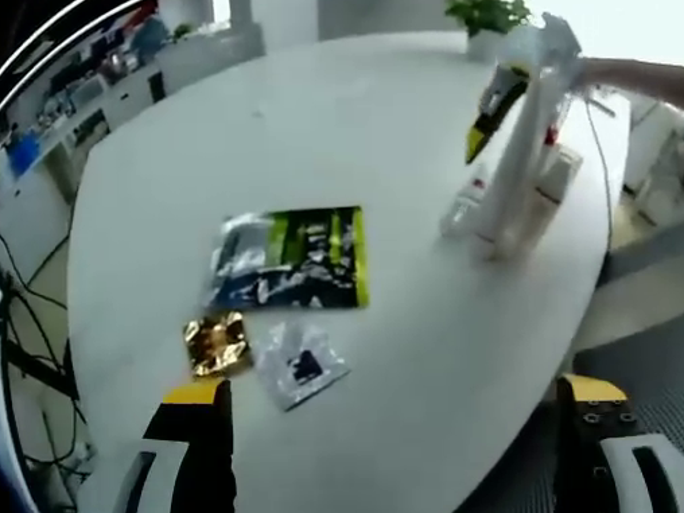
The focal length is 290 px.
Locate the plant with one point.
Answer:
[489,7]

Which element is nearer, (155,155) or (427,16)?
(155,155)

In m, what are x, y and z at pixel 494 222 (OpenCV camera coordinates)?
(0.124, -0.028, 0.208)

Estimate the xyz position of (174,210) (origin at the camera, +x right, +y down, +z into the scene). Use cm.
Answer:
(-23.0, -6.1, 33.6)

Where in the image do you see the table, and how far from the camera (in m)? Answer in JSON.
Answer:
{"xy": [369, 131], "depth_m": 0.408}

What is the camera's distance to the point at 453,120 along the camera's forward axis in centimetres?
42.7

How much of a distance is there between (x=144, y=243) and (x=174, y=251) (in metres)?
0.065

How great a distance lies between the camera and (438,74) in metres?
0.600

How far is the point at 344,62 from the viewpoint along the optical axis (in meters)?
0.687

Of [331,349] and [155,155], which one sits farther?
[155,155]

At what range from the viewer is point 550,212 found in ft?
0.642

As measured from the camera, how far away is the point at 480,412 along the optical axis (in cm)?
16.9

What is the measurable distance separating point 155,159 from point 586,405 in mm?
634

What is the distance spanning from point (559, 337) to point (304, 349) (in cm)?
22.2

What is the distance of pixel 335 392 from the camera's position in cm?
19.3

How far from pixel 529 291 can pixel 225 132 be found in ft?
1.717

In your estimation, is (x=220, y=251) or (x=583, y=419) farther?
(x=220, y=251)

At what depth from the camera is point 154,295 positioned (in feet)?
0.846

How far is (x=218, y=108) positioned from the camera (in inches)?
21.51
